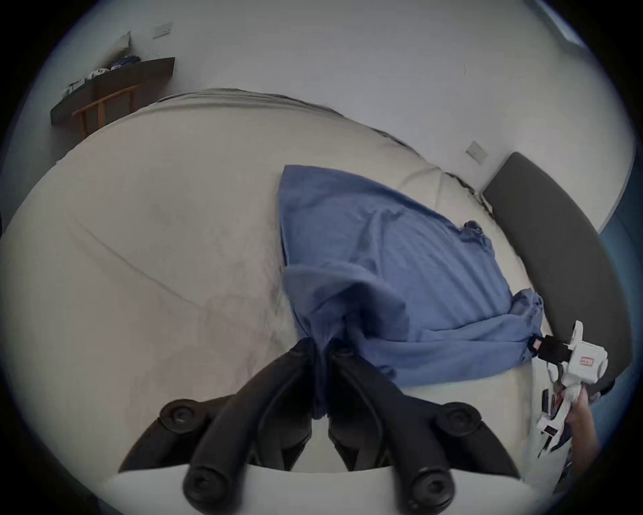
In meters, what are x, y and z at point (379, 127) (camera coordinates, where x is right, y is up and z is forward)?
(0.329, 0.738, 0.885)

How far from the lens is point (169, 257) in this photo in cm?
14.5

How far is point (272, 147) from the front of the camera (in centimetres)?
33.6

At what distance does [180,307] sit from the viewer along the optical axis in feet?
0.414

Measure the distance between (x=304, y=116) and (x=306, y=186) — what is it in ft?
1.744

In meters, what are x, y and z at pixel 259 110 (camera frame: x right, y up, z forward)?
(-0.215, 0.510, 0.504)

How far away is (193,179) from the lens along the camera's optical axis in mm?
215

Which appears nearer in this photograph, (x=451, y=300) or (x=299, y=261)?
(x=299, y=261)

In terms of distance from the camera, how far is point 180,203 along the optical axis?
185mm

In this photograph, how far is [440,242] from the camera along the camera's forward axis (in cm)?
32.0

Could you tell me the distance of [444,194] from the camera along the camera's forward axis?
571mm

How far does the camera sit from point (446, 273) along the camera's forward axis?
0.272 metres

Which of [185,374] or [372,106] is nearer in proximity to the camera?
[185,374]

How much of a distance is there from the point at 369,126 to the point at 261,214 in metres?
1.022

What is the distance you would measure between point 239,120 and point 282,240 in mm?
440

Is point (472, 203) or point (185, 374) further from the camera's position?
point (472, 203)

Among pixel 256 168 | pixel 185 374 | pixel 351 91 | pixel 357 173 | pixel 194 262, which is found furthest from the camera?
pixel 351 91

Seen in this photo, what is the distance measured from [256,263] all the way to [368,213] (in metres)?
0.182

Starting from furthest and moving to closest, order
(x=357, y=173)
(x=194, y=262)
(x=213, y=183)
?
(x=357, y=173) > (x=213, y=183) > (x=194, y=262)

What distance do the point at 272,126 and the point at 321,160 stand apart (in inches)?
8.03

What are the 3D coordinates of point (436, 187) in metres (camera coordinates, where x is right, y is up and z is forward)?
(0.415, 0.256, 0.581)

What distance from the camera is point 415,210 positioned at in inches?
13.88

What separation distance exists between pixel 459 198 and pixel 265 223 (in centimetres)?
82.8
